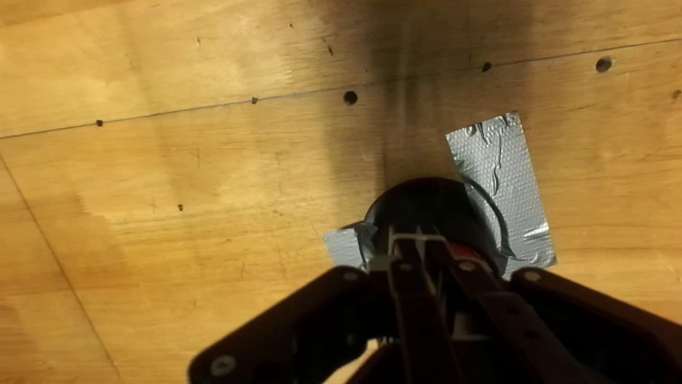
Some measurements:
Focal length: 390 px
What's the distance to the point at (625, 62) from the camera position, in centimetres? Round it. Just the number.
24
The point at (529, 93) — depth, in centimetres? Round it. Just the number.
25
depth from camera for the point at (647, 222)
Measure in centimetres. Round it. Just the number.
28
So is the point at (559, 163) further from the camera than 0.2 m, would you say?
Yes.
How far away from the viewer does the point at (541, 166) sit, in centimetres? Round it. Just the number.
27
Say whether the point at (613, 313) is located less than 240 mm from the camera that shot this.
Yes.
